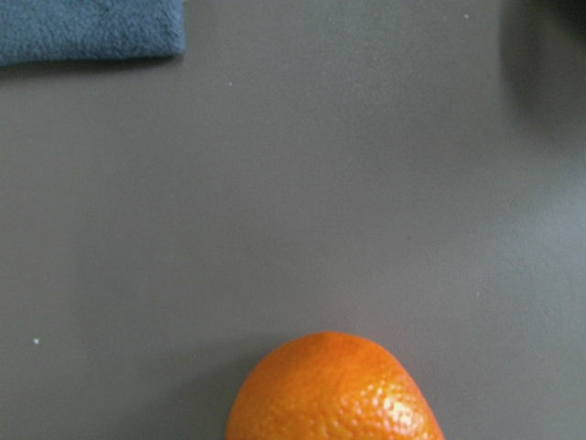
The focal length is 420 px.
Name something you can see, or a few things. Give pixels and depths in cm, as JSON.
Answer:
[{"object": "orange", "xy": [334, 395], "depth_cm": 12.0}]

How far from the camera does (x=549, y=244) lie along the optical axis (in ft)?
0.574

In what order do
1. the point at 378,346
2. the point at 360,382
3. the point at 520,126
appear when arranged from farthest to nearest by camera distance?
the point at 520,126 > the point at 378,346 > the point at 360,382

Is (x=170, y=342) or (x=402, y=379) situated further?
(x=170, y=342)

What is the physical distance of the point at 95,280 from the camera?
17.2 cm

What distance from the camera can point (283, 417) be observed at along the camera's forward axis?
0.395ft

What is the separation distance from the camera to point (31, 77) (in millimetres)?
175

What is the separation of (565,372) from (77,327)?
0.200m

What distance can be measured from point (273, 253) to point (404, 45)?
0.338ft

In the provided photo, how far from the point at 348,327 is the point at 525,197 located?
0.091 meters

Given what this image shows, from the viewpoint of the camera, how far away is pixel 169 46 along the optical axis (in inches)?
6.68

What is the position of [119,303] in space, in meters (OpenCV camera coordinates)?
(-0.071, 0.035, 0.172)

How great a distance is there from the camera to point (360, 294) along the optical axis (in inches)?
6.82

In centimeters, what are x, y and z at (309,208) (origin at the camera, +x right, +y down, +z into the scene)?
(0.6, -0.4, 17.5)

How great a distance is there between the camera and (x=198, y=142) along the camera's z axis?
0.175m

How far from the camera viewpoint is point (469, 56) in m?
0.178

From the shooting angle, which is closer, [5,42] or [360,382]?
[360,382]

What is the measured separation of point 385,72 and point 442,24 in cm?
3.2
